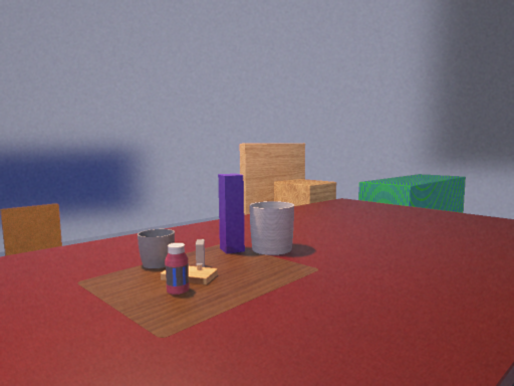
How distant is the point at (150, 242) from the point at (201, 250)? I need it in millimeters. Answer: 116 mm.
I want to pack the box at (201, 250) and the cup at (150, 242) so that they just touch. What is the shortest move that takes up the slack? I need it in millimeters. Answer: 56 mm.
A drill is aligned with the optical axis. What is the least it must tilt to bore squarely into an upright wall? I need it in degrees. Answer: 8 deg.
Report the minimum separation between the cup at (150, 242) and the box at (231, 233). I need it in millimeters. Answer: 129 mm.
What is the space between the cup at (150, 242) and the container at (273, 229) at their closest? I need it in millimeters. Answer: 196 mm.
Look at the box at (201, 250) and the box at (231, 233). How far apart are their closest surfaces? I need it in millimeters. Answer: 93 mm.
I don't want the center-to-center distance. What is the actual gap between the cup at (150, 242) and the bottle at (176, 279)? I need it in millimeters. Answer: 113 mm.
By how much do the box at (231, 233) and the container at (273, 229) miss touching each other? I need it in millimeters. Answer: 17 mm.
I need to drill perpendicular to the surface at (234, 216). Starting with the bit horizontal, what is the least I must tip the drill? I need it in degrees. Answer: 0 deg.
